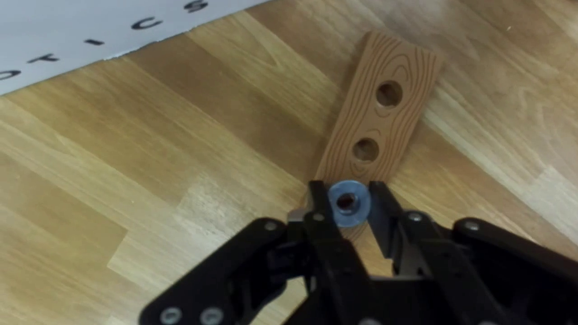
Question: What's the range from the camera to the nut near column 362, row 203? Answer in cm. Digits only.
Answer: 17

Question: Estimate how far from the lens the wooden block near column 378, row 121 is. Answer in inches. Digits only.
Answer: 7

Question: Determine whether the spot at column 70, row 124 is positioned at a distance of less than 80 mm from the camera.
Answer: no

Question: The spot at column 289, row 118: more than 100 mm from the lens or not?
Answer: yes

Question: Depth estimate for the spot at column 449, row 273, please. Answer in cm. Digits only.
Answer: 9

